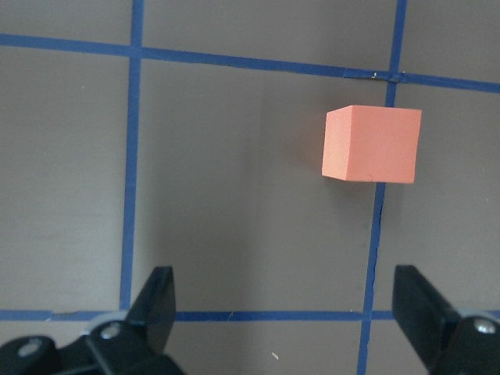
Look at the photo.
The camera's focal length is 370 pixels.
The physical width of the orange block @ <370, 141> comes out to 8 cm.
